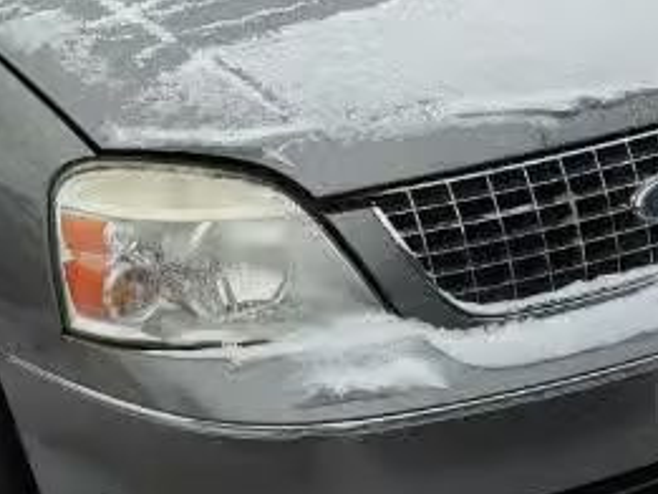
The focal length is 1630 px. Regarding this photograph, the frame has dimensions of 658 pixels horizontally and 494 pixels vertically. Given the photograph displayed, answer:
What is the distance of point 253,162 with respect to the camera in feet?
8.11

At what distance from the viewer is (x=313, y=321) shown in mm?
2467

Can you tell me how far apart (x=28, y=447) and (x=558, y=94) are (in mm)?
1039

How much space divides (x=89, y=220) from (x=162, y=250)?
0.13m

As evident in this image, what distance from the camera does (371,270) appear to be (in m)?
2.48

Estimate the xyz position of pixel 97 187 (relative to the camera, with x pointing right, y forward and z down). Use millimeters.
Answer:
(-360, 2514, -91)

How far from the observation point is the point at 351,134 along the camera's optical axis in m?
2.51

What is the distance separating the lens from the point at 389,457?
242 centimetres

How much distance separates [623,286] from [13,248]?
3.20ft

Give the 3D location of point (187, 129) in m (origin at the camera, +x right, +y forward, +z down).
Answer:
(-0.22, 2.52, -0.18)

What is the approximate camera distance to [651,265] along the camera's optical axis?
8.85 ft

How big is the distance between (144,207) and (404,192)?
0.40 meters

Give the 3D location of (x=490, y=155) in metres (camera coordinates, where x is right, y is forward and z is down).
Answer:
(0.25, 2.54, -0.14)

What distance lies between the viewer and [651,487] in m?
2.71

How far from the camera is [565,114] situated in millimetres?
2614

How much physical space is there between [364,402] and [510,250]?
1.17 feet

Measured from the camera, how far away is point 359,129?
252cm

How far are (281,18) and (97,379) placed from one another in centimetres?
73
